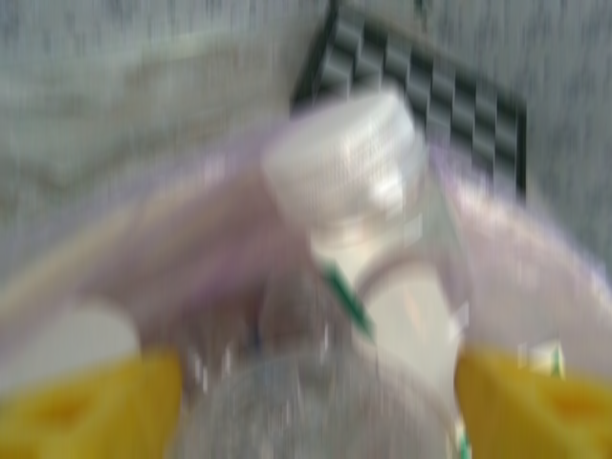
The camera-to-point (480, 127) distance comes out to 21.7 inches.
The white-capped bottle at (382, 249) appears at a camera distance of 4.5 inches.
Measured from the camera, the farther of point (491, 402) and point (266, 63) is point (266, 63).
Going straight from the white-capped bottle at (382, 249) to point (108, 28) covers 19.0 inches.
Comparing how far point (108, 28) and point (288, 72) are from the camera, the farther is point (288, 72).
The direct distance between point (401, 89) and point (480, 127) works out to 5.4 inches.
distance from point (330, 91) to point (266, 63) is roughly 4.1 inches
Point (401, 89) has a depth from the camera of 20.5 inches.
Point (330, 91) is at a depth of 18.7 inches.
